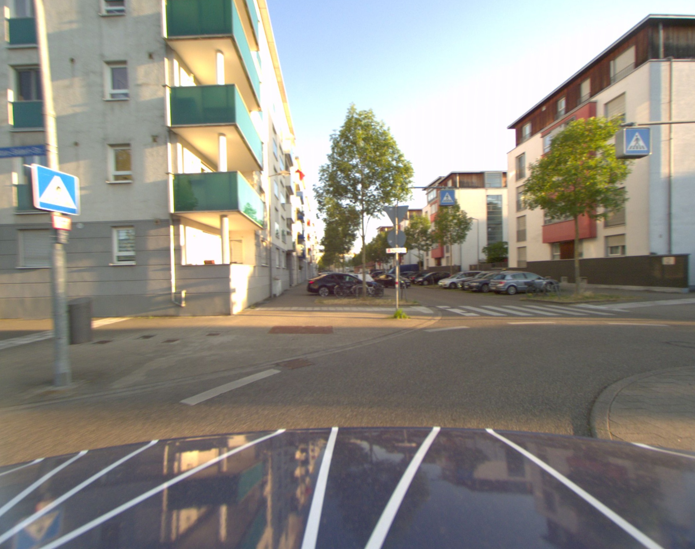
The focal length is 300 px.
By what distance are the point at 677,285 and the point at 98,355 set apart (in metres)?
24.0

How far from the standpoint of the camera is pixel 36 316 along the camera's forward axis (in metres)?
9.92

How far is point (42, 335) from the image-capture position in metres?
7.88

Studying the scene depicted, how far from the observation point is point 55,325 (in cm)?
939

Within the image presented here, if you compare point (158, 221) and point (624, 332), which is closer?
point (624, 332)

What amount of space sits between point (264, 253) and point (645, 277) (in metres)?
21.2

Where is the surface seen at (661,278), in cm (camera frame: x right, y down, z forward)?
(1648, 22, 1661)

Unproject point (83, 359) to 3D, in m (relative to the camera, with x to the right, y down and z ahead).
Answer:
(-5.41, 1.74, 5.88)

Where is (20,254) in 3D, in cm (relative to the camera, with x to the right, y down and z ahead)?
(-1144, -71, 997)

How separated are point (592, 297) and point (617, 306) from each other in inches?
63.6

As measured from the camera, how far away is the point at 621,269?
18693mm

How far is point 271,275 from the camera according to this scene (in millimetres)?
17260

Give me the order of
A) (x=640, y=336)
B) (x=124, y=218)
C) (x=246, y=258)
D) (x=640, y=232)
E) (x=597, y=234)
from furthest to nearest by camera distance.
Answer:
(x=597, y=234) → (x=640, y=232) → (x=246, y=258) → (x=124, y=218) → (x=640, y=336)

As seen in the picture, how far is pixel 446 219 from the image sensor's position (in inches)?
1165

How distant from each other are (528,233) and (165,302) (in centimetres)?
2800

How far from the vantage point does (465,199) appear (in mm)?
42075

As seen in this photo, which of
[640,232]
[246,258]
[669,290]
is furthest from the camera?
[640,232]

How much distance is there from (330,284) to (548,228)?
17844mm

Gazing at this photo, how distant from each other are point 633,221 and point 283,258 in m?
22.6

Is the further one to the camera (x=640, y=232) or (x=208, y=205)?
(x=640, y=232)

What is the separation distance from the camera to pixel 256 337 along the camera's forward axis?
7.76 meters

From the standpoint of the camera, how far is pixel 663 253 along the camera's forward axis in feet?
56.5
